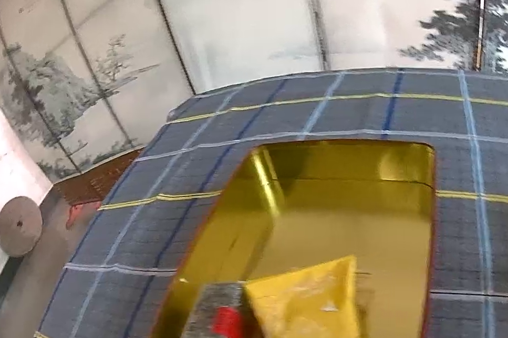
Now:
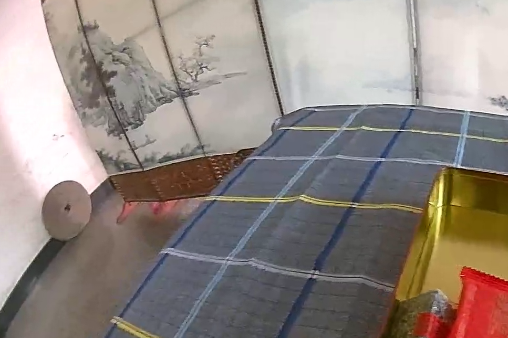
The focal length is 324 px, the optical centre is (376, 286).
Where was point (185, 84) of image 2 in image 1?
[105, 85]
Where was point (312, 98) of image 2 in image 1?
[221, 78]
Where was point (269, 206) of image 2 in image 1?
[137, 209]
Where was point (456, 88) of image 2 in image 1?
[363, 45]
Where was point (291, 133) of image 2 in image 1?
[172, 127]
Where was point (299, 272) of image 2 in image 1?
[144, 270]
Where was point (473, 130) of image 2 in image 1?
[340, 90]
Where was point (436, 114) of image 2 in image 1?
[312, 79]
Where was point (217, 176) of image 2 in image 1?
hidden
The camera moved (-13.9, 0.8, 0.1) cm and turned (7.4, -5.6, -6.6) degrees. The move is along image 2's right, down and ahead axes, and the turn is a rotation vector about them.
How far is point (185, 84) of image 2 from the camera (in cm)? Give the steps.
Match in image 1: (105, 85)
Lens distortion: too large to triangulate
Estimated depth ≈ 98.1 cm
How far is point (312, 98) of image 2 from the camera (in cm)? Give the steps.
Match in image 1: (221, 78)
Lens distortion: too large to triangulate
Estimated depth ≈ 100.0 cm
